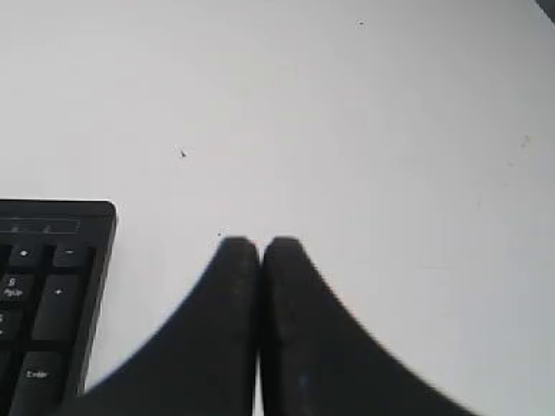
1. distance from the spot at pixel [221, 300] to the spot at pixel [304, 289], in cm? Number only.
1.2
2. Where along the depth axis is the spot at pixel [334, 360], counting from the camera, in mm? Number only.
80
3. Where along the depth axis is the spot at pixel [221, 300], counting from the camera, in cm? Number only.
9.3
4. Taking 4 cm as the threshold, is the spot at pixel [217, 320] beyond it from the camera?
yes
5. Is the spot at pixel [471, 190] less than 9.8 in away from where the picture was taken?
no
